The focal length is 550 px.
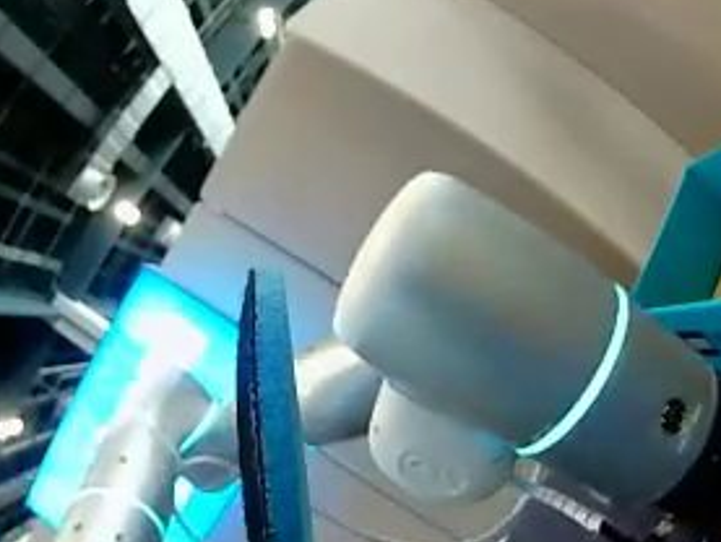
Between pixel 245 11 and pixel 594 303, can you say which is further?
pixel 245 11

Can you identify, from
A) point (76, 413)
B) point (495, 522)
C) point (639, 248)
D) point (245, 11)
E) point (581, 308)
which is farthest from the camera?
point (245, 11)

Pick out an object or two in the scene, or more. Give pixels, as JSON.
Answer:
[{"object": "insole", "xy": [272, 441]}]

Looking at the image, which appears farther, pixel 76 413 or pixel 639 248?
pixel 639 248

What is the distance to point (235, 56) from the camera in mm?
8499

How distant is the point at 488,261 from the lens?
0.717 ft

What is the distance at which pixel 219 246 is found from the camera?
1.974 m

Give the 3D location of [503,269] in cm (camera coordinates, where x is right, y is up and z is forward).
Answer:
(5.8, 0.2, 21.9)

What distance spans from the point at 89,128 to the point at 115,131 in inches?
17.86

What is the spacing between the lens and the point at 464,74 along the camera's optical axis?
71.60 inches

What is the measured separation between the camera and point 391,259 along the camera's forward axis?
22.0 cm

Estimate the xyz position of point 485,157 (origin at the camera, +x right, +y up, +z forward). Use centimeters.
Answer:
(40.7, 37.7, 174.0)

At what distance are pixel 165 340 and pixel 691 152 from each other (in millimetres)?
2239

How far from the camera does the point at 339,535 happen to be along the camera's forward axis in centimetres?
199.6

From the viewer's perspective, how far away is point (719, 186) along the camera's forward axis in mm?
743

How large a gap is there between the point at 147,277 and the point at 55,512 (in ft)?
3.050

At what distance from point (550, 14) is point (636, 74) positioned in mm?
424

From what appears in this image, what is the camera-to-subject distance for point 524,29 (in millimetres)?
2033
